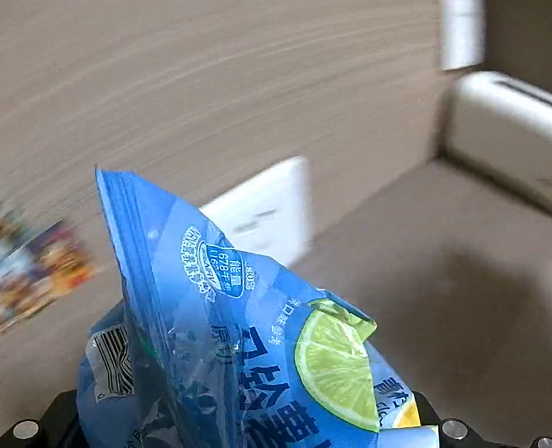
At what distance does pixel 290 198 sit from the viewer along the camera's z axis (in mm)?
258

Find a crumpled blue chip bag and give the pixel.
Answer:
(236, 403)

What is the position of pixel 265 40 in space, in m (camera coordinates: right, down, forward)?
(-0.004, -0.111, 0.198)

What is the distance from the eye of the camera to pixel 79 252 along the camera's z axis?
0.588 ft

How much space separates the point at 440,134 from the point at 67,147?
38.5 centimetres

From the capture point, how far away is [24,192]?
14.5cm

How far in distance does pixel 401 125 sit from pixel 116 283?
28.3 centimetres

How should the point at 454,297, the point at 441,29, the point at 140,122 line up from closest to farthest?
the point at 140,122
the point at 454,297
the point at 441,29

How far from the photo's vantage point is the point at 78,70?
0.459 ft

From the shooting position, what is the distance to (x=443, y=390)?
0.592 ft

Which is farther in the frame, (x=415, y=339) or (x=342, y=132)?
(x=342, y=132)

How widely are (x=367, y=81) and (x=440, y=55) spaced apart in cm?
13.1

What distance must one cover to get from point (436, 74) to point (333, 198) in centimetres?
18.8

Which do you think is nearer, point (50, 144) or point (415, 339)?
point (50, 144)

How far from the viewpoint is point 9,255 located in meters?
0.150

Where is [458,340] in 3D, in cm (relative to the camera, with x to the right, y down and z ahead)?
(12.0, 7.1, 20.4)

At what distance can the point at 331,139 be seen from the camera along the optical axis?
0.273 metres

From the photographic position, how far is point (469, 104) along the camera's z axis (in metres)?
0.354
